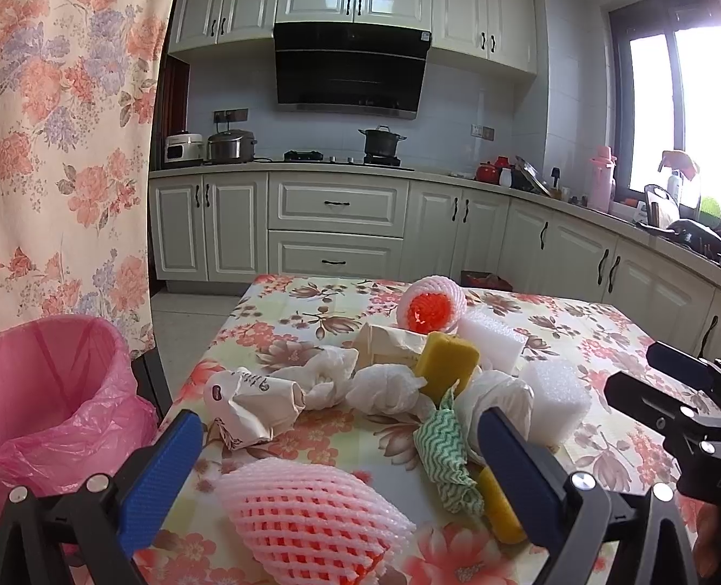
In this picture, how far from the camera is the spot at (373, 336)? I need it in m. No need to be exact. 0.32 m
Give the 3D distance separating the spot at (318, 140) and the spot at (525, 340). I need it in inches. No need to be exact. 82 in
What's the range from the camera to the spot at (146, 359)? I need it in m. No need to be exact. 0.68 m
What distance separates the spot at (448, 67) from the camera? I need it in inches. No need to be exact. 74 in
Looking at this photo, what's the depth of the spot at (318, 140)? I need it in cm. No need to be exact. 206 cm
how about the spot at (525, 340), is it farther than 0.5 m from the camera no
